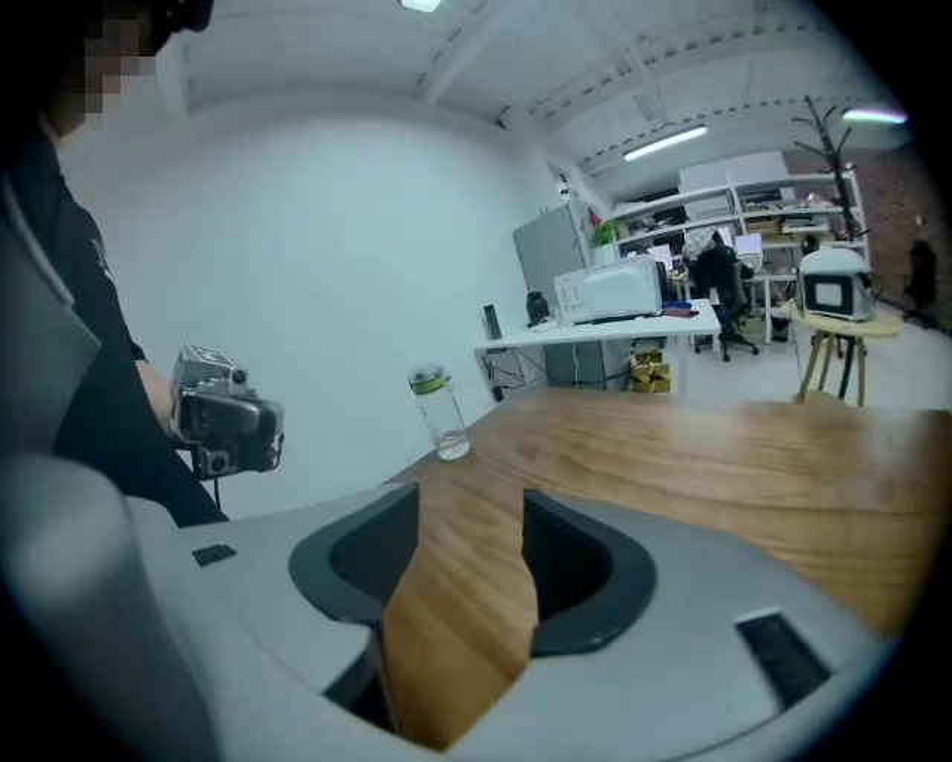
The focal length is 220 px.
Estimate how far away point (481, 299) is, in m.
1.406
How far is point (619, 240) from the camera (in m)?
2.729
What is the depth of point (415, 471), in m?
0.416
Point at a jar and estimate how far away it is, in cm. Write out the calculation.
Position in the image: (436, 408)
Endpoints: (423, 419), (457, 405)
Size in the image = √((457 − 423)² + (419 − 405)²) = 37 px
Physical size ≈ 6.4 cm
Depth = focal length × physical size ÷ size in the image = 220 × 6.4 ÷ 37 = 38.1 cm
